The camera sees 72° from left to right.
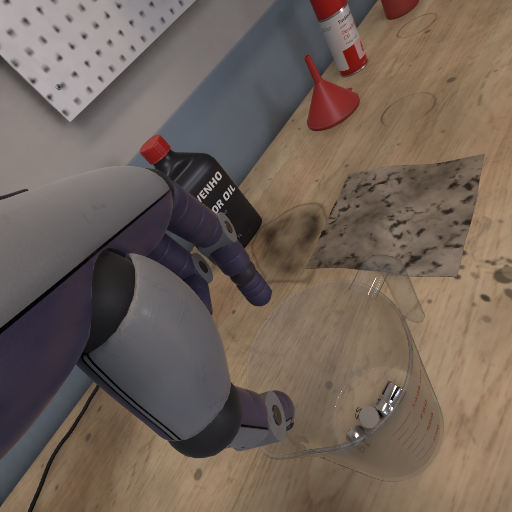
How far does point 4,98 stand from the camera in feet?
1.550

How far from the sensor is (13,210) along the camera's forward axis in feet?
0.227

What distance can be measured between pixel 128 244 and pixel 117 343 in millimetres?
26

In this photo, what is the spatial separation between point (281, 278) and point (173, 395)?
1.415 feet

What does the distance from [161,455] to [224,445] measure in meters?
0.403

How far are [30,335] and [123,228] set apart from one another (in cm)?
3.9

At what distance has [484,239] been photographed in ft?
1.248

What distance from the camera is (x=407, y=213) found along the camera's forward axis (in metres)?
0.458

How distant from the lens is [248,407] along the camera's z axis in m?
0.116

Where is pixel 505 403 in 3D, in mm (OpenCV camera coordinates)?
(204, 120, 285)

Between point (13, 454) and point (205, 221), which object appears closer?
point (205, 221)

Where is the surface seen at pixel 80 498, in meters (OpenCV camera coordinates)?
(-0.234, 0.324, 0.467)

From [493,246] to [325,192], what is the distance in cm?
26.8

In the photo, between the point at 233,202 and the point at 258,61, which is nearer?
the point at 233,202

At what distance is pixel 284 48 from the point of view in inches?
30.96

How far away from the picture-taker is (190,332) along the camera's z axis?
86mm

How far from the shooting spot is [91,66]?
515 millimetres

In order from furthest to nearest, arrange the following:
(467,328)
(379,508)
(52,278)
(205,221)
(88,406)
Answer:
(88,406) → (467,328) → (379,508) → (205,221) → (52,278)

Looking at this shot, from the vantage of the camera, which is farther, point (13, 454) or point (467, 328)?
point (13, 454)

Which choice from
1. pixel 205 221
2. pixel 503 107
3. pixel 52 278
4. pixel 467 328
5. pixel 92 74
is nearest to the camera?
pixel 52 278

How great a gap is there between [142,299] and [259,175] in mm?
682

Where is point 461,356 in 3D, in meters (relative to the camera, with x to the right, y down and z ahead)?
(0.190, 0.093, 0.323)

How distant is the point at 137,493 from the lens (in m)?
0.423
